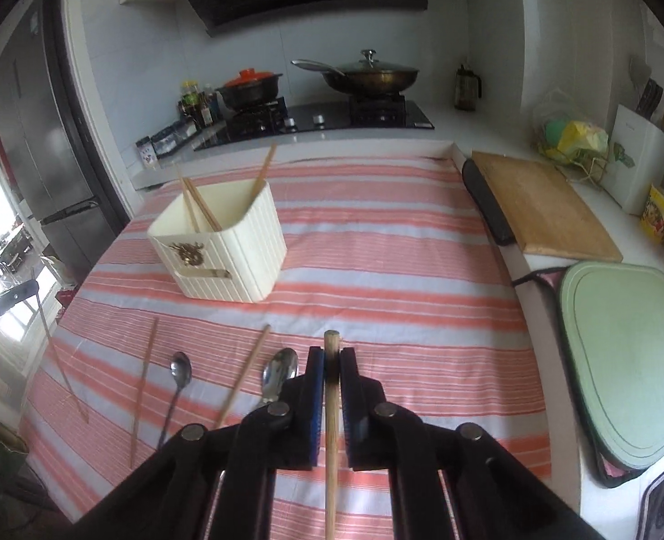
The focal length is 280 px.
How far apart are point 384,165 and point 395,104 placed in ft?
1.030

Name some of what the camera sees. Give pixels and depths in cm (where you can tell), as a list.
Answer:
- wooden cutting board [542, 203]: 35.4 cm
- cream ribbed holder [226, 257]: 31.3 cm
- green board [628, 356]

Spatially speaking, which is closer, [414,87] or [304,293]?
[304,293]

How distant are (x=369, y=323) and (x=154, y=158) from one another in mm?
941

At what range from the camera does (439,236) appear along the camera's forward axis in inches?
16.90

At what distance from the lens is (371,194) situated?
0.540 meters

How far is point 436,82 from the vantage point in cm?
92.8

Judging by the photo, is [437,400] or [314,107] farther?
[314,107]

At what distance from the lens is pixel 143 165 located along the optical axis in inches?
32.03

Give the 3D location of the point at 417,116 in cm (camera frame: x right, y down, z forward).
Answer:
(27.1, -48.7, 75.6)

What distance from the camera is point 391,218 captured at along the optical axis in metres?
0.471

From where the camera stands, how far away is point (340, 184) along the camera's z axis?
58.3 centimetres

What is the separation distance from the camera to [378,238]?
1.426 feet

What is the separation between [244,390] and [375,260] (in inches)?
9.90

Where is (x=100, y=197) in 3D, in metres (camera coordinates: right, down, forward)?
(-0.867, -0.283, 0.744)

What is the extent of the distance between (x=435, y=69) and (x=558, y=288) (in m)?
1.094

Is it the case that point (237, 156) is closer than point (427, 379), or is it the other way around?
point (427, 379)

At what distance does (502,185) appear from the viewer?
15.63 inches
